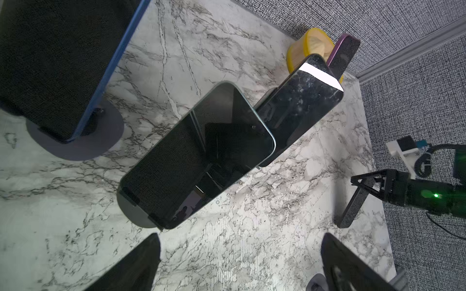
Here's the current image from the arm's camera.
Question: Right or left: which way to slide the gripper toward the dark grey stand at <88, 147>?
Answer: Left

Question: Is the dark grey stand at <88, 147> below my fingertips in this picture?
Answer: No

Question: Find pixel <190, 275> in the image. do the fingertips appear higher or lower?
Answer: Higher

